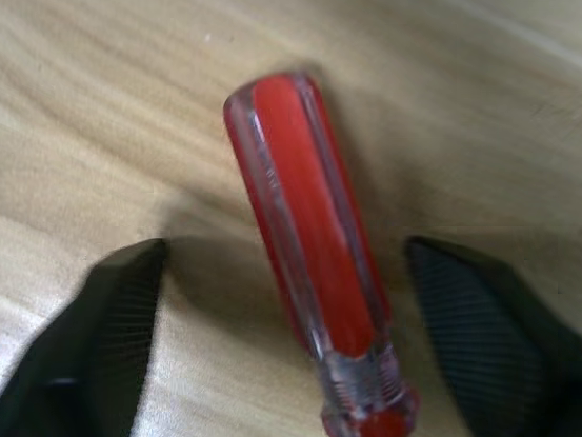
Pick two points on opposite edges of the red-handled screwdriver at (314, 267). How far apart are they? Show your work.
Physical span ≈ 2.1 cm
Edges: (277, 280), (370, 249)
Span in pixels = √((370 - 277)² + (280 - 249)²) = 98 px
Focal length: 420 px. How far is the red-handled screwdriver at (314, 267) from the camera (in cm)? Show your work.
Depth = focal length × physical span / span in pixels = 420 × 2.1 / 98 = 9.0 cm
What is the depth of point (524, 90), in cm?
10.3
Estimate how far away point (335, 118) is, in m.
0.103
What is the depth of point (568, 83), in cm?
10.3
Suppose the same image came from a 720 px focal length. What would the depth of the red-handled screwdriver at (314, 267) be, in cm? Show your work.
Depth = focal length × physical span / span in pixels = 720 × 2.1 / 98 = 15.4 cm
